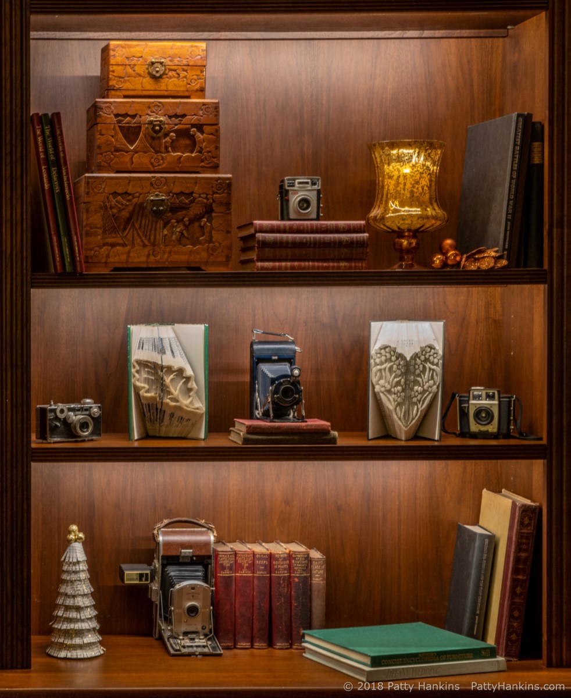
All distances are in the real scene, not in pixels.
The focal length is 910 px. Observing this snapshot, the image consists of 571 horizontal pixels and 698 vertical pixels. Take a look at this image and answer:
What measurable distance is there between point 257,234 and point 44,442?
0.69 meters

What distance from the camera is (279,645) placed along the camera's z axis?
221cm

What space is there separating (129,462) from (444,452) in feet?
2.53

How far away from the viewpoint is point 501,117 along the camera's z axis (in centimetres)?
225

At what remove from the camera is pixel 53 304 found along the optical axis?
238 cm

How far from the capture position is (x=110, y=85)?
2.19 m

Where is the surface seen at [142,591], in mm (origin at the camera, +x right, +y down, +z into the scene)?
(-373, 634, 2379)

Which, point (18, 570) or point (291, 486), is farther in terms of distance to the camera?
point (291, 486)

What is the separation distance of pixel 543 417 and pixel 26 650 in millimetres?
1276

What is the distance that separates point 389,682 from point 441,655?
0.45ft

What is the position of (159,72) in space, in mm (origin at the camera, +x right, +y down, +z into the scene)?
(-305, -667, 2197)

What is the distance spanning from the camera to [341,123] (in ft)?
8.00

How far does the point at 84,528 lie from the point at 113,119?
1.04 meters

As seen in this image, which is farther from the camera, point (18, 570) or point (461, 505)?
point (461, 505)

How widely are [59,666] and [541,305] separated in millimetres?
1376

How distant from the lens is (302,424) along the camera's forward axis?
6.95 feet

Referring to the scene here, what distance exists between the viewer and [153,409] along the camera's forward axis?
2188 mm

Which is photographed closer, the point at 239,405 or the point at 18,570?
the point at 18,570

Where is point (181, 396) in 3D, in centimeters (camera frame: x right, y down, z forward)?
(-25, 12, 219)

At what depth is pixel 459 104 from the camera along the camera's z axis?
245cm

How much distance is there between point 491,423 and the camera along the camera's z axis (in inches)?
87.1
